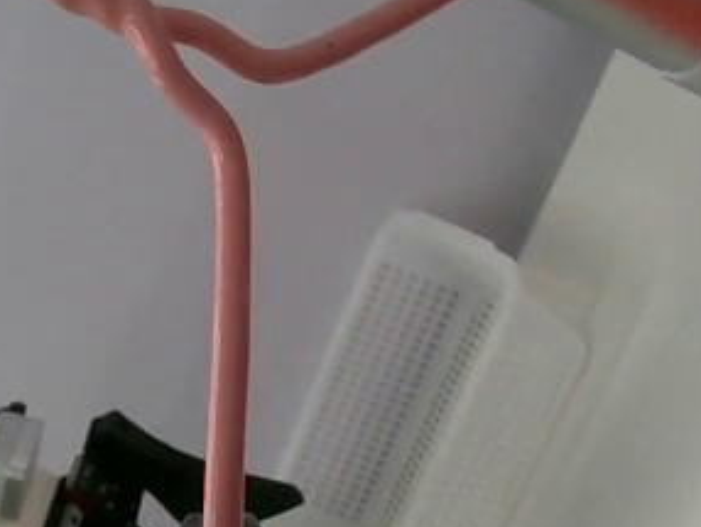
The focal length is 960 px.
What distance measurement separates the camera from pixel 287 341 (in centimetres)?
89.9

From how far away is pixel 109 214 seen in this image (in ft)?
2.66

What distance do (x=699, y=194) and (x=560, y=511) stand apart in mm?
242

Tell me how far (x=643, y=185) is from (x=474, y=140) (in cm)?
19.9

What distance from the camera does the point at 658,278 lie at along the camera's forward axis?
27.79 inches

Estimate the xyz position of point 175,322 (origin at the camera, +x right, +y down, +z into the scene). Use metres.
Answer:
(-0.158, 0.053, 0.854)

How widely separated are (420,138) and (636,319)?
0.912 ft

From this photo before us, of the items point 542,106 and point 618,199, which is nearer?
point 618,199

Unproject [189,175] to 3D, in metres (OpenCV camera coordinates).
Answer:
(-0.138, -0.074, 0.829)

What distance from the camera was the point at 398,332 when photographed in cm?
90.9

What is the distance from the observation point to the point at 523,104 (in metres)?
0.92

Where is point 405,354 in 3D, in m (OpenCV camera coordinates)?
(0.050, 0.087, 0.913)

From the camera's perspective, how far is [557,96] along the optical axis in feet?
3.06

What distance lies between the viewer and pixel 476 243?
73.9 centimetres

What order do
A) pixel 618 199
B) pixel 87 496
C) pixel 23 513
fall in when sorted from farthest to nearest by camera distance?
1. pixel 618 199
2. pixel 87 496
3. pixel 23 513

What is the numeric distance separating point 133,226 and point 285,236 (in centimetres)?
13.7

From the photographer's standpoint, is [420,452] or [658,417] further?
[420,452]

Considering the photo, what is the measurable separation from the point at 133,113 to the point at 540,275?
0.36 metres

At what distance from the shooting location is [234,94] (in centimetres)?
82.7

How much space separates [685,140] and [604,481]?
25.2 cm

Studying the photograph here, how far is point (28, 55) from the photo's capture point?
76.0 cm

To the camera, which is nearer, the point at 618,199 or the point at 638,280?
the point at 638,280

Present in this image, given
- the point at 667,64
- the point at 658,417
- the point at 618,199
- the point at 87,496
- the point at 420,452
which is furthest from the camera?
the point at 420,452
